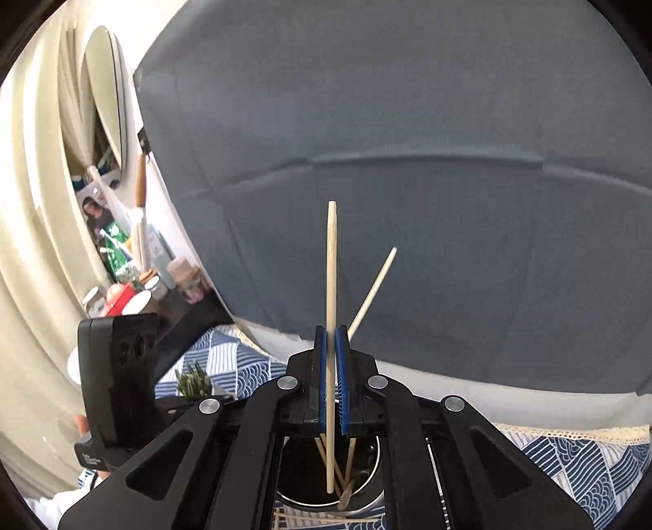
(1) Using depth, how far is the spot at pixel x=236, y=148 from the spot at pixel x=314, y=90?
Solution: around 5.1 inches
(2) Let me know the depth of the spot at pixel x=473, y=234.
Solution: around 7.4 inches
(3) Quick one: depth of the spot at pixel x=311, y=360?
Solution: around 3.6 inches
(4) Looking at this photo, what's the depth of the spot at pixel x=375, y=171?
Solution: around 8.0 inches
(5) is the camera less than 2.9 inches away from the spot at pixel x=314, y=90
Return a boolean.
Solution: false
(6) Could you figure out which of the spot at pixel x=455, y=203 and the spot at pixel x=236, y=148 is farther away?
Solution: the spot at pixel x=236, y=148
(7) What's the distance from my viewpoint to the spot at pixel x=462, y=130?
Solution: around 5.6 inches
